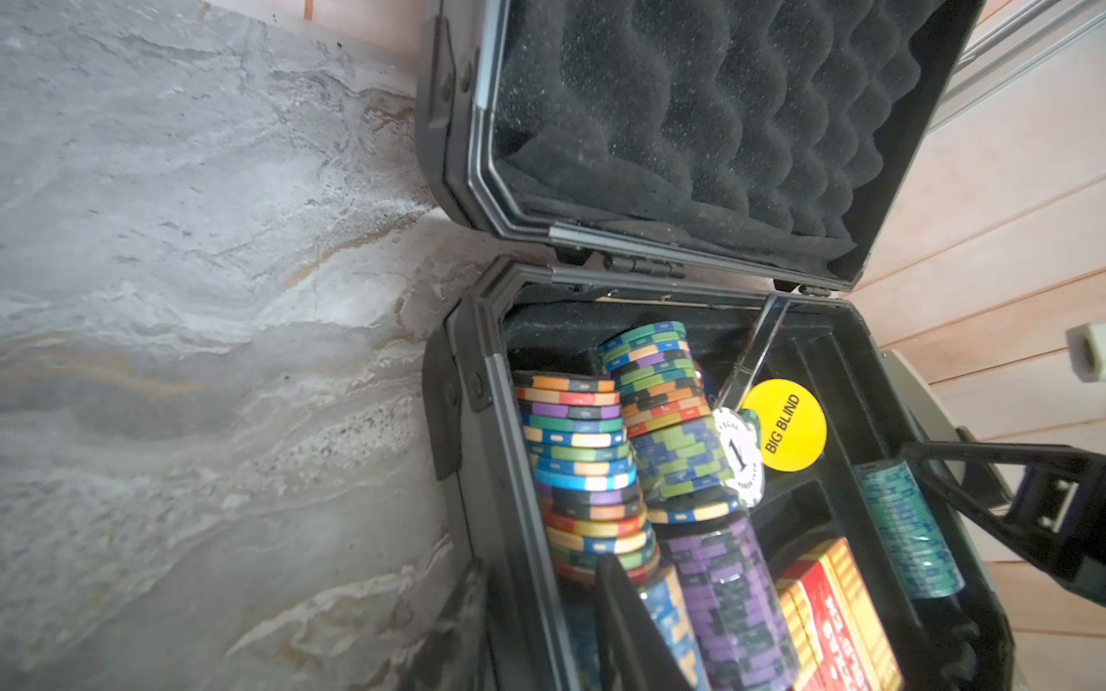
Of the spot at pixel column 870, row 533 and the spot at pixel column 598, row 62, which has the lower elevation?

The spot at pixel column 870, row 533

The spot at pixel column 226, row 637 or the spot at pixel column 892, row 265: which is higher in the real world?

The spot at pixel column 892, row 265

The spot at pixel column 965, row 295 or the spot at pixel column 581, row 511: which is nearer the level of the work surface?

The spot at pixel column 581, row 511

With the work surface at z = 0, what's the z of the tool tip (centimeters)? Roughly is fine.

About 3 cm

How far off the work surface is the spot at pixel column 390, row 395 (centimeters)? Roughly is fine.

About 0 cm

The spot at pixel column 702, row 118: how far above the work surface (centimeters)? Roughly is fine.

About 8 cm

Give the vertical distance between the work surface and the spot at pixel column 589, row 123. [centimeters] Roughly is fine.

About 7 cm

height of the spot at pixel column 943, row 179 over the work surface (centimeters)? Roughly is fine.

About 11 cm

